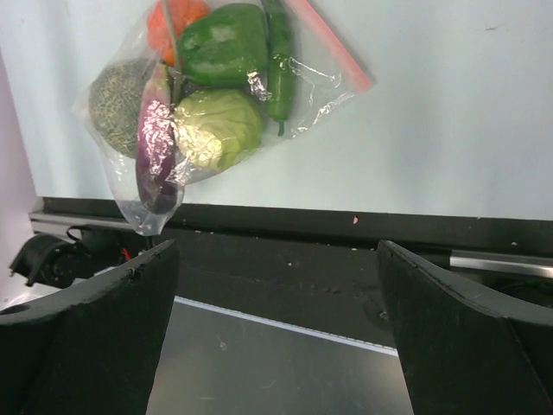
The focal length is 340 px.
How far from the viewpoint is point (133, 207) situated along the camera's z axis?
39.6 cm

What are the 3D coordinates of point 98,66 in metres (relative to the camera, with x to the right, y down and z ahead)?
(-0.282, -0.222, 0.517)

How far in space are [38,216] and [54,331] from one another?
815 mm

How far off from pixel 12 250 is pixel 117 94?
0.595m

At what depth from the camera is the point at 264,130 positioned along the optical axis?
1.301ft

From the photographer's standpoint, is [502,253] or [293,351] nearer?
[502,253]

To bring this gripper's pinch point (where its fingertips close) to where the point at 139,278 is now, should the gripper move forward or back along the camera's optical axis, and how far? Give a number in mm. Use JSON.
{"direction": "back", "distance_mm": 41}

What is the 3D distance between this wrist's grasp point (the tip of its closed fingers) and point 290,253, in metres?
0.283

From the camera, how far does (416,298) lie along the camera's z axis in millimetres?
107

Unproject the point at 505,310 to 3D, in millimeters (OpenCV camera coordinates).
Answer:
(51, 23, 75)

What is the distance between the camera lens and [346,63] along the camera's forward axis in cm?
34.0

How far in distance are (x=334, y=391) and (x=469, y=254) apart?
0.259 meters

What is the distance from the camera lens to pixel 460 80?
11.72 inches

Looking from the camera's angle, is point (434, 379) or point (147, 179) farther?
point (147, 179)

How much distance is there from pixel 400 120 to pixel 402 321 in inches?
10.07

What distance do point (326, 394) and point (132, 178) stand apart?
1.241 ft

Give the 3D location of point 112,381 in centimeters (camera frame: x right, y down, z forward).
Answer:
(-4.6, 4.7, 9.2)

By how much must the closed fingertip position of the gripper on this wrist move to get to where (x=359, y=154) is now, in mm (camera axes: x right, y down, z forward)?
(85, -75, 209)

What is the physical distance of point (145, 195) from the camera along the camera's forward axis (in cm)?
37.1

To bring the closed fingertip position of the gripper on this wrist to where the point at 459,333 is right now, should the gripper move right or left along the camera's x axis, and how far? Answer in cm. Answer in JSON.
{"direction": "right", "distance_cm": 4.5}

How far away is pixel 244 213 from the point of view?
0.454 m

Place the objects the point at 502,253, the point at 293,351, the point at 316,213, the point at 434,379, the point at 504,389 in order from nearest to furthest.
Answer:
the point at 504,389 < the point at 434,379 < the point at 502,253 < the point at 316,213 < the point at 293,351

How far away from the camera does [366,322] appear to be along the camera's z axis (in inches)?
15.72

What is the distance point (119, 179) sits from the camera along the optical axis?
40.1cm

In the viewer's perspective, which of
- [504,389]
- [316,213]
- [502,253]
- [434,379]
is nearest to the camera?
[504,389]

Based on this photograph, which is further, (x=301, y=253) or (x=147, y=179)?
(x=301, y=253)

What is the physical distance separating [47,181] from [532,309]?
0.801 meters
